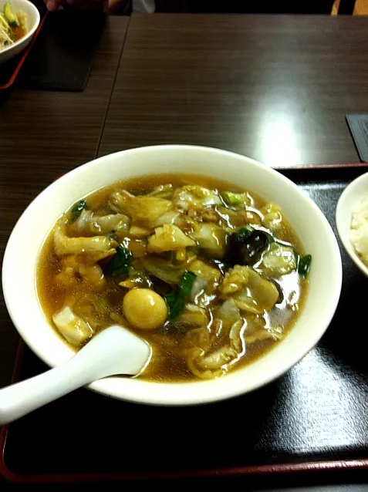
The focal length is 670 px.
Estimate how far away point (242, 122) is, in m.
0.648
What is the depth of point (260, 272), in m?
0.440
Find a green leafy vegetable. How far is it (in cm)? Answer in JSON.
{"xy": [180, 295], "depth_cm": 41.7}
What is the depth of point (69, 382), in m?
0.352
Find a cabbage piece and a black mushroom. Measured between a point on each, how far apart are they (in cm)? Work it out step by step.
Cabbage piece: pixel (217, 343), depth ≈ 40.8 cm
Black mushroom: pixel (247, 247), depth ≈ 44.1 cm
Offset across the image ≈ 6.2 cm
Depth offset = 44.1 - 40.8 = 3.3 cm
Straight-line distance = sqrt(offset across the image^2 + depth offset^2) = sqrt(6.2^2 + 3.3^2) = 7.0 cm
